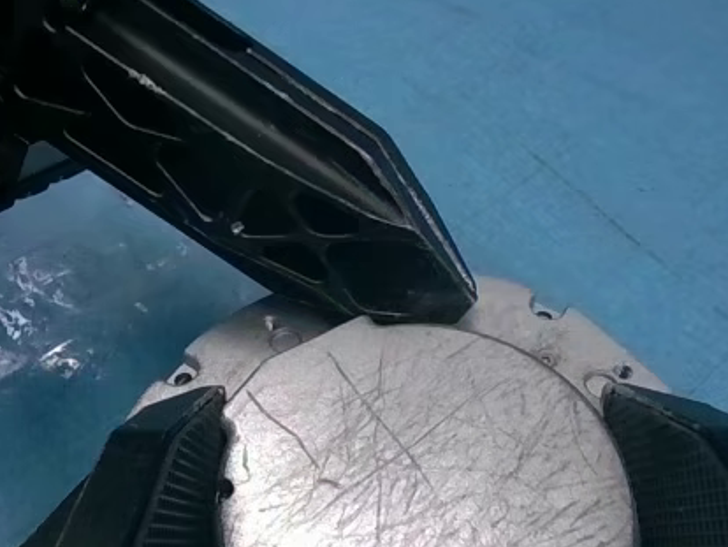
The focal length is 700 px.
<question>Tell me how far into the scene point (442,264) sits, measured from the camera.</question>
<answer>10.8 cm</answer>
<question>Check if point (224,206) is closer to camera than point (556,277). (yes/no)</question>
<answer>Yes</answer>
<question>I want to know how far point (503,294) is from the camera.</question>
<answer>11.7 cm</answer>
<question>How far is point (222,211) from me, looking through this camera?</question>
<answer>10.9 cm</answer>
